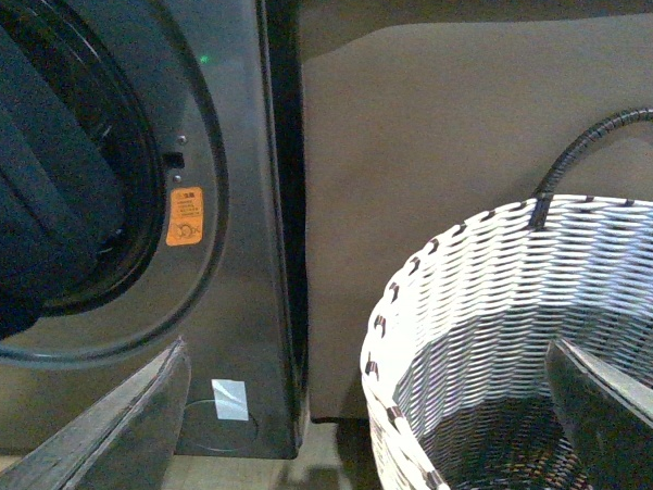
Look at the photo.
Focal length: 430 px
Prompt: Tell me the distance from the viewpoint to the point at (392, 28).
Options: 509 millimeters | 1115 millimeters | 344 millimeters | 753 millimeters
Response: 344 millimeters

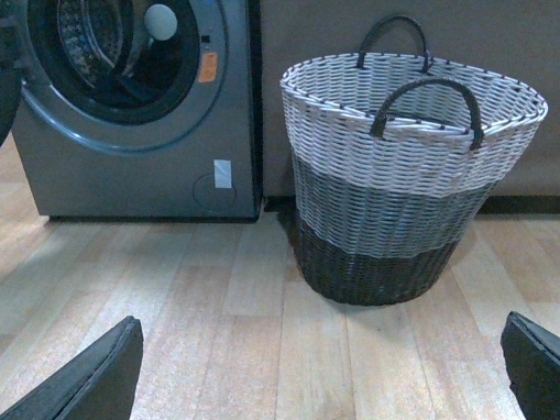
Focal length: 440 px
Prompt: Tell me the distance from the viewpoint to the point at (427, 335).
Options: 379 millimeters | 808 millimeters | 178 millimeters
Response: 808 millimeters

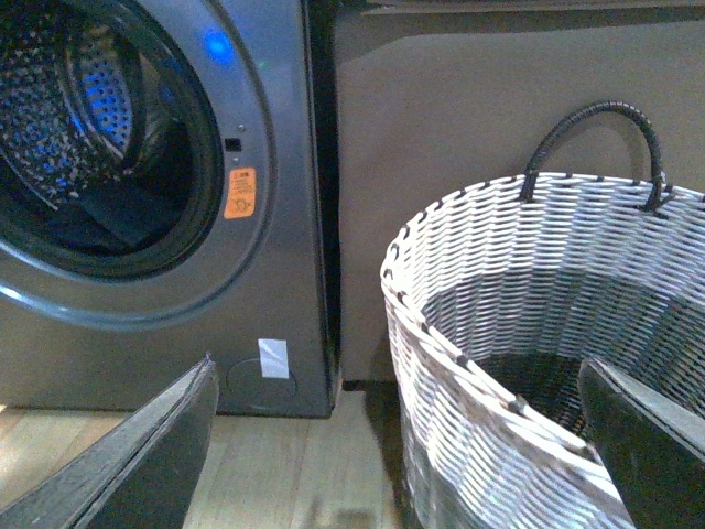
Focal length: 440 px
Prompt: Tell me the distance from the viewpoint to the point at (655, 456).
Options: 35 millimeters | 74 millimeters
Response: 74 millimeters

